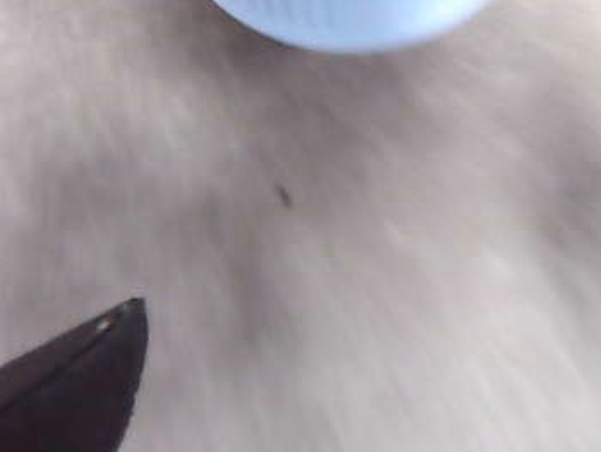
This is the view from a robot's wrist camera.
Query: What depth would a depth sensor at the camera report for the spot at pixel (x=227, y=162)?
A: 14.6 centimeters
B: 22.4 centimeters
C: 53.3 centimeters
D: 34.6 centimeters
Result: B
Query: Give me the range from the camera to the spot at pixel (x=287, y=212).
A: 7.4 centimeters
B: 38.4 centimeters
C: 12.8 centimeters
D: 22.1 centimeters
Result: D
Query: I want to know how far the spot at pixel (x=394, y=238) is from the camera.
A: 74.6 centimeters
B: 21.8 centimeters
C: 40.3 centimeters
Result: B
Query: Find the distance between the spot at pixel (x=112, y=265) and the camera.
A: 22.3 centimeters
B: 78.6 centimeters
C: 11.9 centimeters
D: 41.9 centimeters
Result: A
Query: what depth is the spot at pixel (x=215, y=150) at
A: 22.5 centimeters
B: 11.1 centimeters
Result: A
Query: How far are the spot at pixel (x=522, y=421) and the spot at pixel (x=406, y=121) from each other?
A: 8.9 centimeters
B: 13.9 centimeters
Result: A
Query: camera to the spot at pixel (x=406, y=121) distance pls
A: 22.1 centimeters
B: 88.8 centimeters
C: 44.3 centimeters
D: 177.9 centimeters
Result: A
